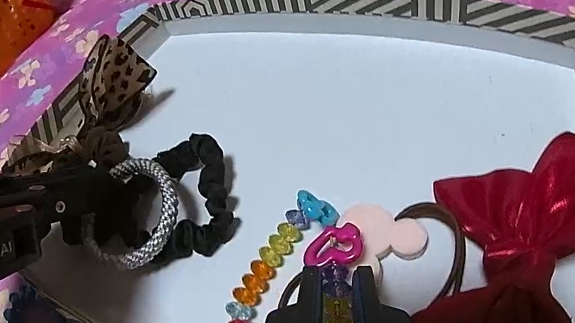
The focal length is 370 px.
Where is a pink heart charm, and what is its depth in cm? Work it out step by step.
Location: (335, 246)
Edge pixels: (309, 243), (365, 245)
Size in the image = √((365 - 309)² + (245 - 243)²) = 56 px
Real size ≈ 2.1 cm
Depth = focal length × real size / size in the image = 370 × 2.1 / 56 = 13.9 cm
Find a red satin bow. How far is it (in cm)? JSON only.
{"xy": [537, 203], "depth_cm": 12.2}
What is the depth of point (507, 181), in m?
0.14
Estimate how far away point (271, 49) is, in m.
0.24
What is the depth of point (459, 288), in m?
0.13
